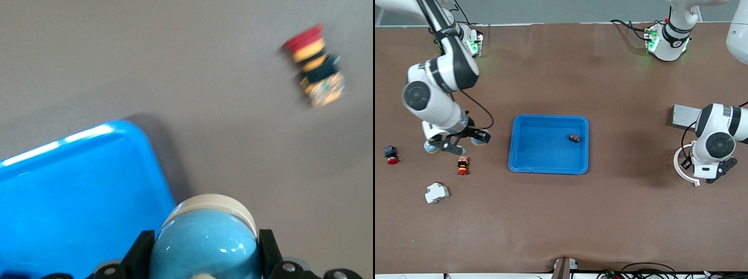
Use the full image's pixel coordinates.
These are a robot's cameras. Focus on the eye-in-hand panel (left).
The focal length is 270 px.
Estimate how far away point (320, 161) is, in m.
0.324
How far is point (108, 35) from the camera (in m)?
0.305
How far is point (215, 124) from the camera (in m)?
0.321
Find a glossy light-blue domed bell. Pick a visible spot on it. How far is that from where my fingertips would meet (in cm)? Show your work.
Where the fingertips would meet: pixel (206, 241), depth ≈ 16.4 cm
Glossy light-blue domed bell: pixel (205, 251), depth ≈ 12.1 cm
Forward = object depth - fingertip depth = 12.1 - 16.4 = -4.3 cm
Right of the fingertips ≈ 0.2 cm
Down from the fingertips ≈ -1.1 cm
Straight-line distance = sqrt(forward^2 + right^2 + down^2) = sqrt((-4.3)^2 + 0.2^2 + (-1.1)^2) = 4.4 cm
